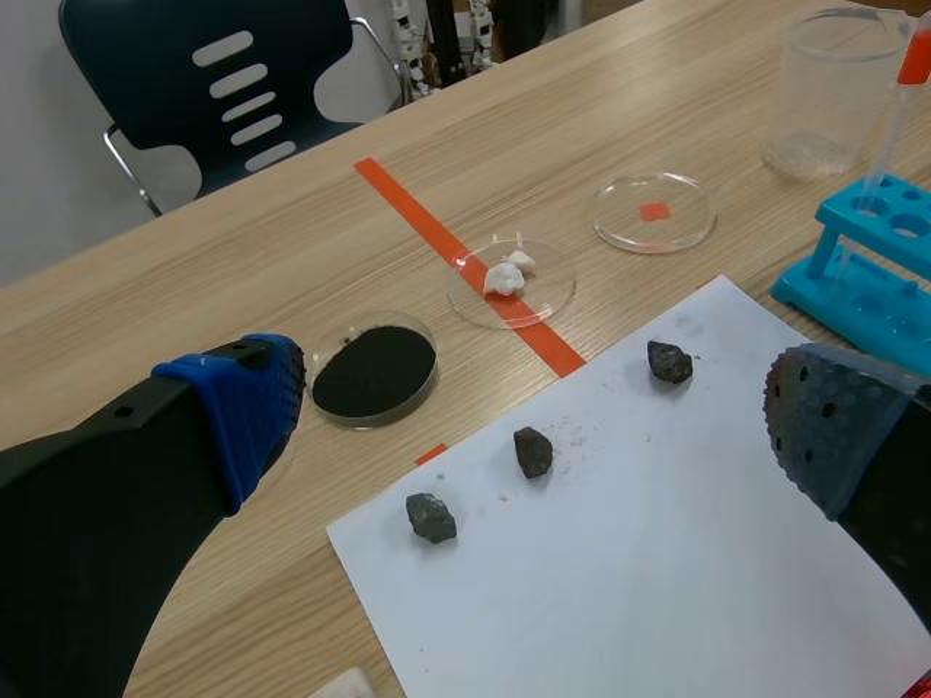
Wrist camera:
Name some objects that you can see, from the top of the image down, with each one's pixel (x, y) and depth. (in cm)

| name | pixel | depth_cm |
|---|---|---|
| clear plastic beaker | [841, 64] | 36.6 |
| black chair | [230, 83] | 98.4 |
| petri dish | [653, 213] | 43.2 |
| white chunk | [518, 258] | 40.6 |
| white chunk | [505, 278] | 39.3 |
| petri dish | [547, 291] | 39.9 |
| blue test tube rack | [886, 314] | 32.7 |
| dark gray rock | [666, 361] | 32.7 |
| black powder | [384, 367] | 37.2 |
| petri dish | [377, 368] | 37.2 |
| dark gray rock | [534, 452] | 30.1 |
| petri dish | [269, 482] | 33.3 |
| dark gray rock | [428, 515] | 28.5 |
| white paper sheet | [630, 528] | 28.7 |

